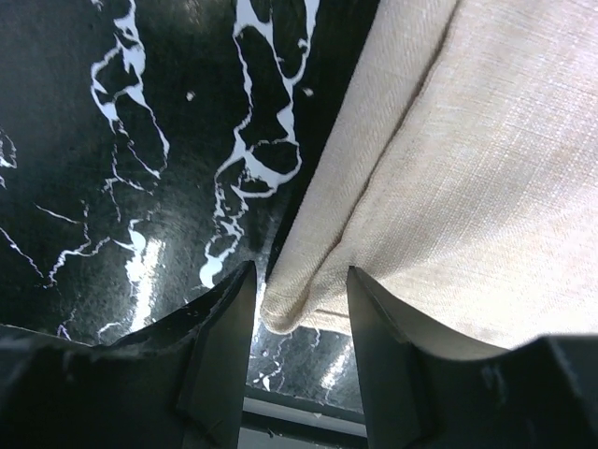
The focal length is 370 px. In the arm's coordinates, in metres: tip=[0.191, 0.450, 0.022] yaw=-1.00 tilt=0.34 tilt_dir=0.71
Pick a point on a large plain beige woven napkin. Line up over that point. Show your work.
Large plain beige woven napkin: at (472, 220)
Going straight down, the gripper lands at: (298, 272)
Offset right in the image: about 0.066 m
Offset up in the image: about 0.024 m
Image right, in the arm's axes = (cos(yaw), sin(yaw)) = (cos(-1.00), sin(-1.00)) = (0.540, -0.841)
Image up, in the arm's axes = (-sin(yaw), cos(yaw)) = (0.841, 0.540)
Move = offset right * image right + offset up * image up = 0.066 * (0.540, -0.841) + 0.024 * (0.841, 0.540) = (0.056, -0.043) m
Goal = tip + move = (0.191, 0.450) + (0.056, -0.043) = (0.247, 0.407) m
Distance to move = sqrt(0.056^2 + (-0.043)^2) = 0.071 m
Lined up before the move (within 0.02 m)? 0.071 >= 0.02, so no
